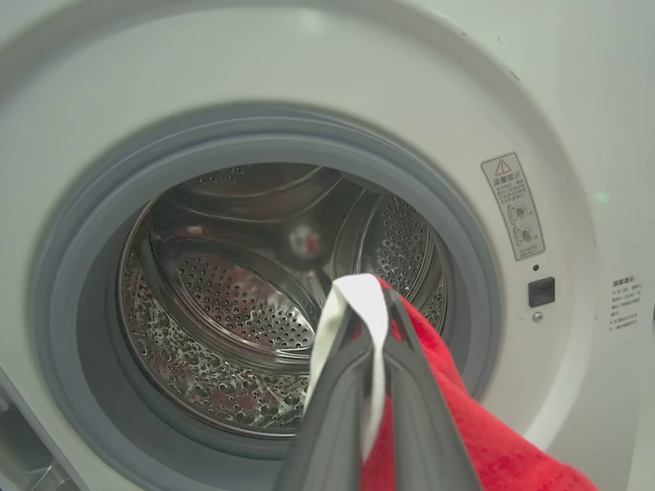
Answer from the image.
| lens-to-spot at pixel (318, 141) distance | 7.8 inches |
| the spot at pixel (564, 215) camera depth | 7.3 inches |
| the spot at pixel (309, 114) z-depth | 7.6 inches |
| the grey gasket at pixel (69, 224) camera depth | 8.2 inches |
